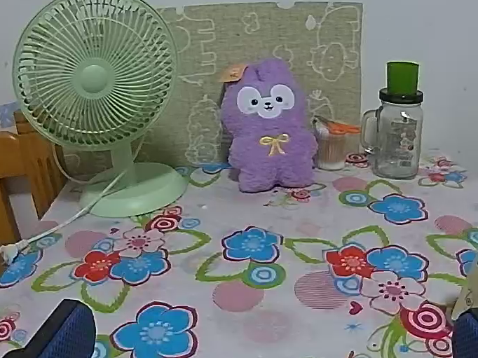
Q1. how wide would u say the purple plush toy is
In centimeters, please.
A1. 12.1 centimetres

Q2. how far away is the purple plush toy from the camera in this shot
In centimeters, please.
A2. 66.5 centimetres

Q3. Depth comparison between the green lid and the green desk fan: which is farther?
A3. the green lid

